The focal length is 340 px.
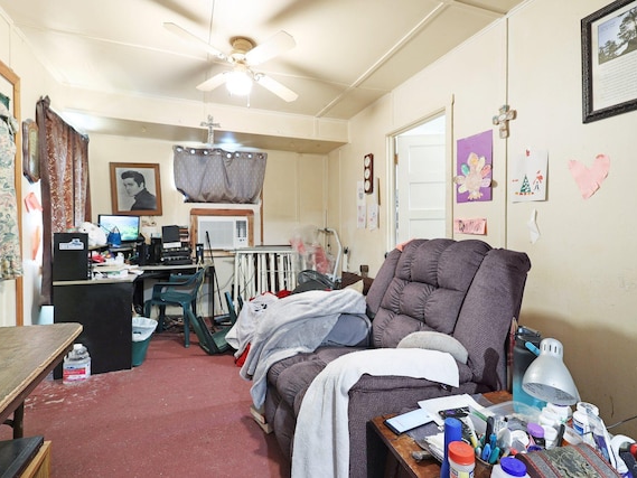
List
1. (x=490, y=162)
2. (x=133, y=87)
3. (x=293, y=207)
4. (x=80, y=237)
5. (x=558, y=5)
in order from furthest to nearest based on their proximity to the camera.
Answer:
(x=293, y=207) → (x=133, y=87) → (x=80, y=237) → (x=490, y=162) → (x=558, y=5)

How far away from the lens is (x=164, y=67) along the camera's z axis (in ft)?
8.87

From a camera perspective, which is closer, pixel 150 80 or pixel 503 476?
pixel 503 476

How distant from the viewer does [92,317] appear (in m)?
2.58

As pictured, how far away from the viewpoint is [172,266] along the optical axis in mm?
3550

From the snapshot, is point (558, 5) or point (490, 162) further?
point (490, 162)

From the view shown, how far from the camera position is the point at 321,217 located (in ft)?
15.1

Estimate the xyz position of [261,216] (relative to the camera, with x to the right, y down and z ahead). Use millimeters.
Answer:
(-742, -291, 4377)

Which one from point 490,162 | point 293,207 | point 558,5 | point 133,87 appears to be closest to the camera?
point 558,5

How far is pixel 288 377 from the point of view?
1.51 m

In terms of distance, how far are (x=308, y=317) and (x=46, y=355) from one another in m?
1.13

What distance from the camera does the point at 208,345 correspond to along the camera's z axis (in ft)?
9.93

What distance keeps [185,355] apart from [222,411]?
1.13m

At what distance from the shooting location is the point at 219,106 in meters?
3.49

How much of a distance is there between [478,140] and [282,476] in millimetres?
2243

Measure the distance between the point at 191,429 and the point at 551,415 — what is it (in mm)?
1753

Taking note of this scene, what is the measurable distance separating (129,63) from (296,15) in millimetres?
1463

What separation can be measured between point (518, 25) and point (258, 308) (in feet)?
8.62

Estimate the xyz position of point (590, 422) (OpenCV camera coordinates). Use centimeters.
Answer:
(76, 51, 93)

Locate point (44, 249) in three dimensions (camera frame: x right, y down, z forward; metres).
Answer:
(-2.07, 0.08, 2.56)

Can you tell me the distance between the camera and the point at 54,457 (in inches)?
65.7

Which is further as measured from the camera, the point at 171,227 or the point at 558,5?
the point at 171,227

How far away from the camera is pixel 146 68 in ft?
8.93
